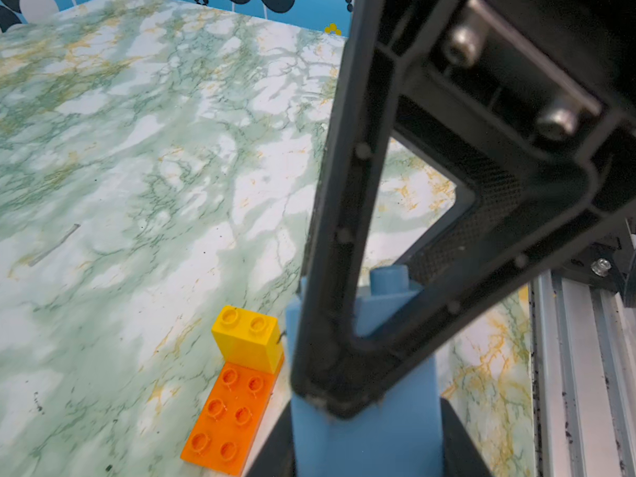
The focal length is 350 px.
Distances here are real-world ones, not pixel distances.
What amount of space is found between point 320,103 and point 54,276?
0.31 m

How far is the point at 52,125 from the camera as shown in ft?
1.28

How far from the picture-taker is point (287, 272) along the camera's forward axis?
276 mm

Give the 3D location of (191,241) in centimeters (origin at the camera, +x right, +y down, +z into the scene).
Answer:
(-9.8, 0.1, 29.7)

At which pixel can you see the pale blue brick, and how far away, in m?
(365, 456), 0.078 m

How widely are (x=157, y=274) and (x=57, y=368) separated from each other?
0.07 metres

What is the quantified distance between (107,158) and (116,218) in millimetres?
82

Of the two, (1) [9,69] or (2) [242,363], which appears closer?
(2) [242,363]

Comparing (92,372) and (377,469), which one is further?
(92,372)

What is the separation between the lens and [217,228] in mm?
305

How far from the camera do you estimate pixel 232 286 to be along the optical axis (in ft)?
0.89

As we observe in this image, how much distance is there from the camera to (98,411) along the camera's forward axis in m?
0.22

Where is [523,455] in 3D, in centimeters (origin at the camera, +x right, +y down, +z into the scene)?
(12.0, 11.8, 19.7)

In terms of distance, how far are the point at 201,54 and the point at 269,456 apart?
0.54m

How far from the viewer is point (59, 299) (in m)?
0.27

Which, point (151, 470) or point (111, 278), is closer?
point (151, 470)

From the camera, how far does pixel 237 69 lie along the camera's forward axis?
48.2cm

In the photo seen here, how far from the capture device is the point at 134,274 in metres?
0.28
